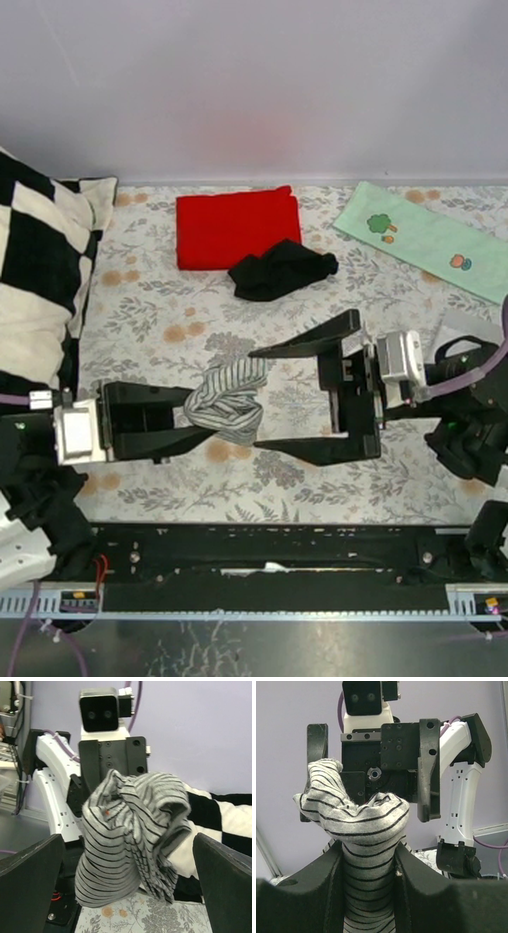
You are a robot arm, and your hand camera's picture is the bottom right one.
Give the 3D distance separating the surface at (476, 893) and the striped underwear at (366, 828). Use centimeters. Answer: 6.4 centimeters.
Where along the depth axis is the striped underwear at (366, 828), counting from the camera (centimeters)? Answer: 9.4 centimeters.
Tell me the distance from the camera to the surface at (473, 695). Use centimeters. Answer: 69.9 centimeters.
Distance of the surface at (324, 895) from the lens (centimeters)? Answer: 6.7 centimeters.
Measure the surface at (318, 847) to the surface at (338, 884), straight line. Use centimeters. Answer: 88.8 centimeters.
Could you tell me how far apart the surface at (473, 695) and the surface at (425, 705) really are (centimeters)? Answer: 14.5 centimeters.
